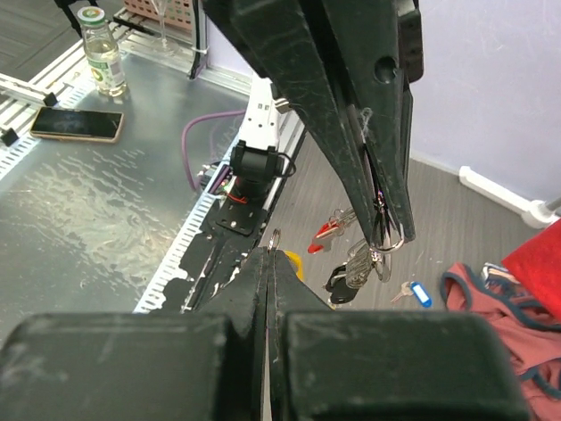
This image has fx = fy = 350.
Input: The phone at x=78, y=124: more than 20 in from the lens or not?
Output: yes
Input: Please report the distance between the lens and the surface at x=478, y=29. Roughly is fine. Reply in plain English.
Output: Looking through the camera, the surface at x=478, y=29 is about 25 in away.
Input: Tell me the distance from the viewpoint to the bottle at x=102, y=54. Roughly is fine. Reply in plain English.
Output: Looking through the camera, the bottle at x=102, y=54 is about 27 in away.
